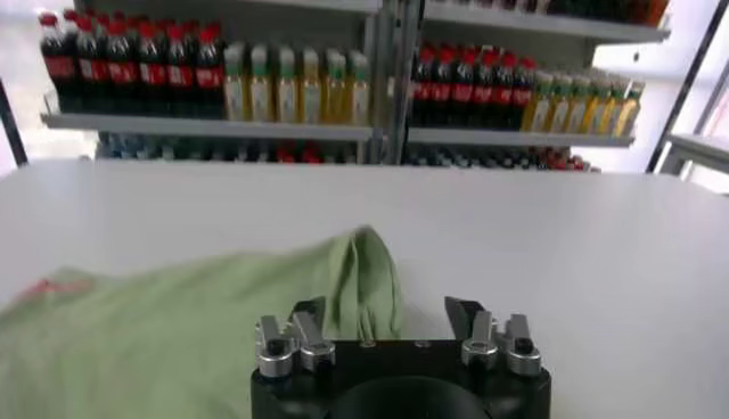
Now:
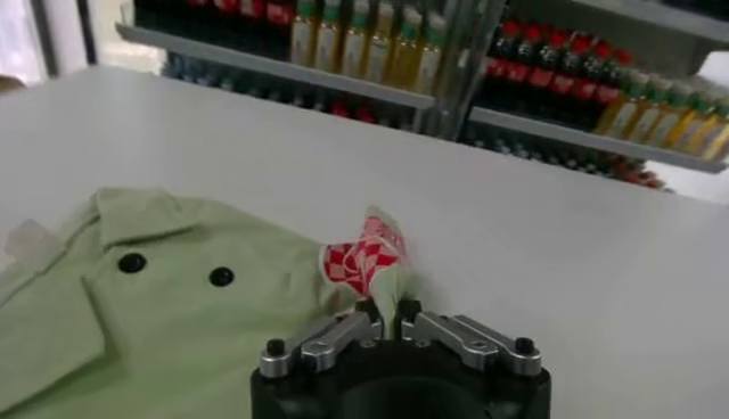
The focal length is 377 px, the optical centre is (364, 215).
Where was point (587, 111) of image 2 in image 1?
[509, 114]
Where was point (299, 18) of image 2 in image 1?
[229, 78]
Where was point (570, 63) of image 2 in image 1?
[484, 75]
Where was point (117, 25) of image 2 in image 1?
[42, 116]
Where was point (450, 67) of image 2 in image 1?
[381, 98]
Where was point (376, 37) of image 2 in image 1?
[306, 82]
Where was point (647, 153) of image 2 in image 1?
[569, 140]
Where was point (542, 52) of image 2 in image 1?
[459, 70]
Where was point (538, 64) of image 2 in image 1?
[457, 81]
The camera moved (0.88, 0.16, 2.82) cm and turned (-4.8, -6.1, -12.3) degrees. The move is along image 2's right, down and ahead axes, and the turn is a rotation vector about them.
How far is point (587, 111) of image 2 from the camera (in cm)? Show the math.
Same point in image 1: (509, 114)
Lens distortion: small
Corrected for the turn = (509, 114) rotated by (4.8, 6.1, 12.3) degrees = (585, 114)
Parallax in y = 114 - 111 = 3 px, too small to triangulate
Depth ≈ 113.3 cm
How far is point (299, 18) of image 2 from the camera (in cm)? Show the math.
Same point in image 1: (229, 78)
Lens distortion: small
Corrected for the turn = (229, 78) rotated by (4.8, 6.1, 12.3) degrees = (304, 24)
Parallax in y = 24 - 18 = 6 px, too small to triangulate
Depth ≈ 99.9 cm
